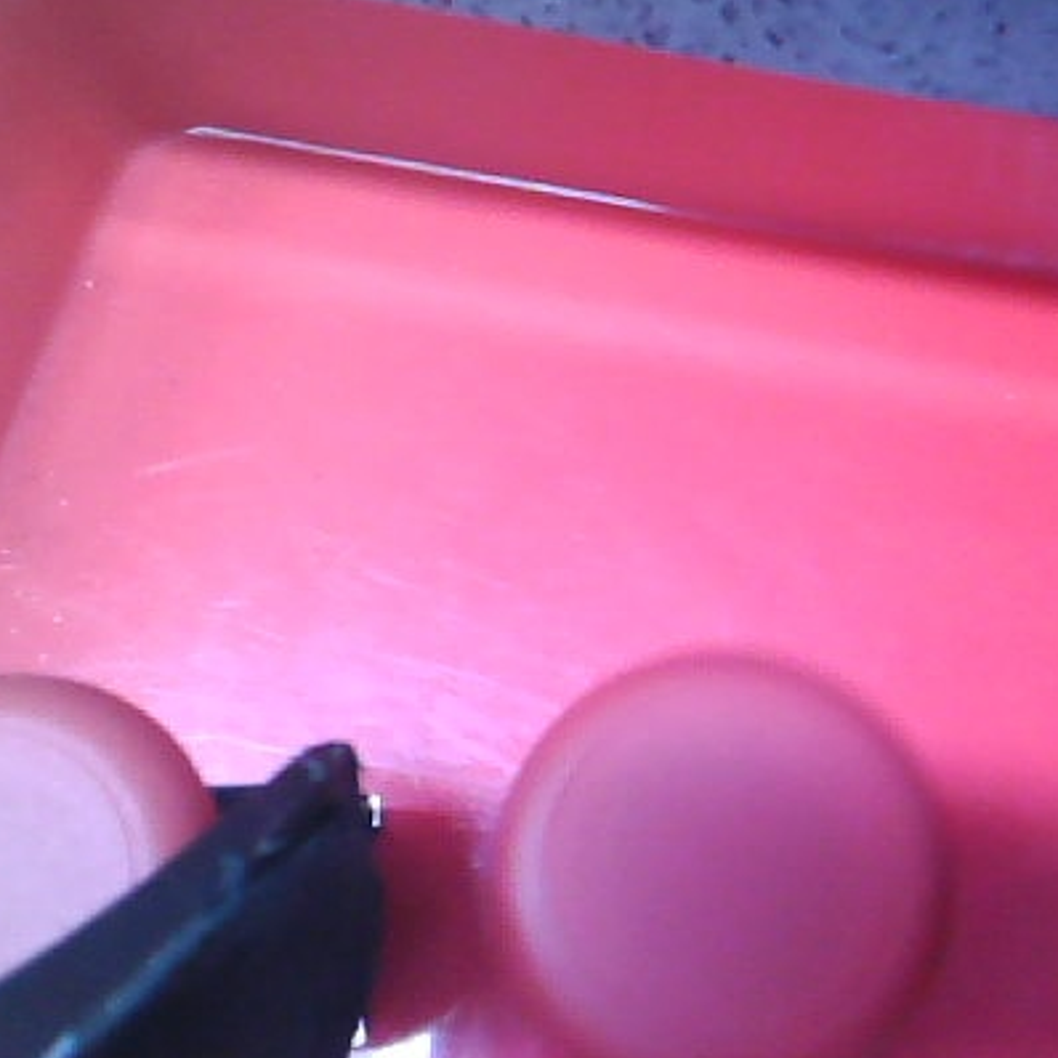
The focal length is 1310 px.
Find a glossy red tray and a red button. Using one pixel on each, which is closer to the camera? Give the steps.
Glossy red tray: at (376, 373), depth ~ 20.3 cm
Red button: at (719, 865), depth ~ 10.9 cm
Depths: 10.9 < 20.3
Closer: red button
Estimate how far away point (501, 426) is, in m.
0.201
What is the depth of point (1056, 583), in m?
0.197
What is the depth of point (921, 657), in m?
0.193
